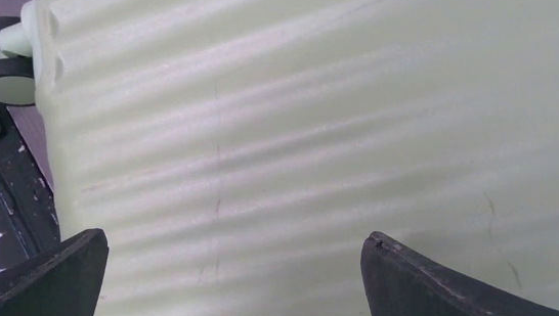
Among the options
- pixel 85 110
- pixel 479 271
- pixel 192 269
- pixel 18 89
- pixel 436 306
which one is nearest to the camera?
pixel 436 306

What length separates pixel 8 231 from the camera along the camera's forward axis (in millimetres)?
508

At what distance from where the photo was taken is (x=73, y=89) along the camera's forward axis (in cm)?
25.9

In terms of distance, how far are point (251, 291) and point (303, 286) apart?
0.027m

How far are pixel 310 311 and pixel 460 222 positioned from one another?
0.080 metres

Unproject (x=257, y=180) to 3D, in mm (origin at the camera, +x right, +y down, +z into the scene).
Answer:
(-12, 12, 227)

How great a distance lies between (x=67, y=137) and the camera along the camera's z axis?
0.258 meters

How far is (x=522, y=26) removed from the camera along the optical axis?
21.0 cm

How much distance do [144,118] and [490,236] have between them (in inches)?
7.26

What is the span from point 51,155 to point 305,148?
0.159 metres

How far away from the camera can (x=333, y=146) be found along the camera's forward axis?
0.221m

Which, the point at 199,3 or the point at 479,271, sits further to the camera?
the point at 199,3

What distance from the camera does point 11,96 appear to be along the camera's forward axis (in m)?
0.322

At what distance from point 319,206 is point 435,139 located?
0.201 ft

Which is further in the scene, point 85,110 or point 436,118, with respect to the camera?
point 85,110

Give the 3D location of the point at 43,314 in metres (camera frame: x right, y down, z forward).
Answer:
(-0.055, 0.036, 0.096)

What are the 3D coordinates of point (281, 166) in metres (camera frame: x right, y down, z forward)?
(0.000, 0.004, 0.226)

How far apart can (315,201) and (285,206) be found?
1.6 centimetres

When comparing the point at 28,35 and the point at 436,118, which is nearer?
the point at 436,118

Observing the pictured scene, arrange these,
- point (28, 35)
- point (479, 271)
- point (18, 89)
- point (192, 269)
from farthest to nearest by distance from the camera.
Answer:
point (18, 89) > point (28, 35) > point (192, 269) > point (479, 271)

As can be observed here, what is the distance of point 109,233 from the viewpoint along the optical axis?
0.243 meters

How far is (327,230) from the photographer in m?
0.216

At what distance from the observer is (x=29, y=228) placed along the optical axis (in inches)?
19.95
